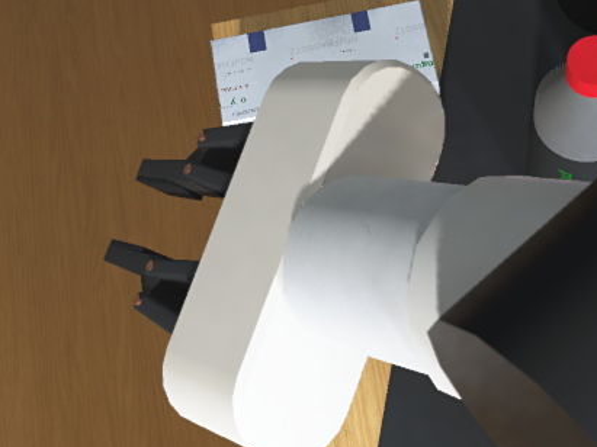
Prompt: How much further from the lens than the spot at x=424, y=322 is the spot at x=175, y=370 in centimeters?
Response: 9.8

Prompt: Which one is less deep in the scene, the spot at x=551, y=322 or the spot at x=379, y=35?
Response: spot at x=551, y=322

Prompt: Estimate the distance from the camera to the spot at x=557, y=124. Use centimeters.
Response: 61.0

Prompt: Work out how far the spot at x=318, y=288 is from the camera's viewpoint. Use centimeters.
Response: 35.4

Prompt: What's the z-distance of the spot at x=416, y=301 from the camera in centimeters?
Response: 30.8

